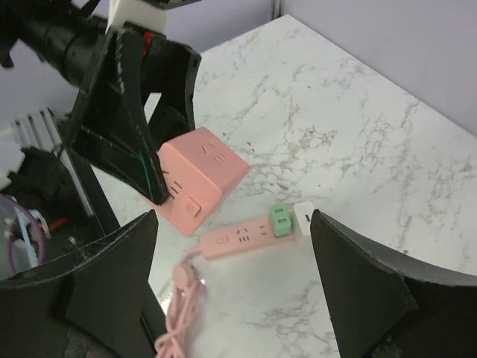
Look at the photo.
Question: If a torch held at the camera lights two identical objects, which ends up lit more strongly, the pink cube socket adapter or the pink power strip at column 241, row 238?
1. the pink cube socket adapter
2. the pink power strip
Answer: 1. the pink cube socket adapter

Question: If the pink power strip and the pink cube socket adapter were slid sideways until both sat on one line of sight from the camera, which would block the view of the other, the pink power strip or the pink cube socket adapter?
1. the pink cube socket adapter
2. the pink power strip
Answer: 1. the pink cube socket adapter

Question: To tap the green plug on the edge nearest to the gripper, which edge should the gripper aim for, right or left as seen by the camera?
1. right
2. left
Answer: 2. left

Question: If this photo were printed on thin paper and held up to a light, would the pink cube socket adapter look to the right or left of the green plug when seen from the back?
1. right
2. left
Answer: 1. right

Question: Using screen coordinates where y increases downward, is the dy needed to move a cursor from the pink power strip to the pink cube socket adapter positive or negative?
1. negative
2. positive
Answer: 1. negative

